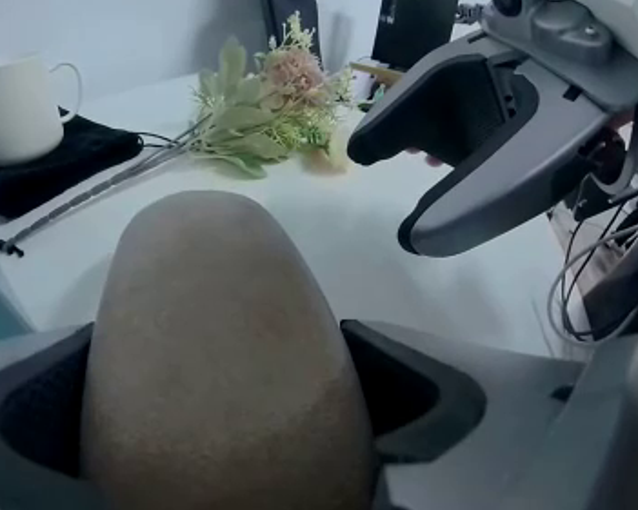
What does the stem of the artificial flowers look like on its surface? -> The stem has a twisted, rope-like texture.
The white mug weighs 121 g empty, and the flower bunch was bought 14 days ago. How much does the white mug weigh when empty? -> 121 g
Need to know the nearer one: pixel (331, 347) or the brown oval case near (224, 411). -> brown oval case near (224, 411)
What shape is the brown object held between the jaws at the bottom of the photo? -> It is a rounded, elongated oval shape that narrows toward the top.
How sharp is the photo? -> Somewhat soft and blurry
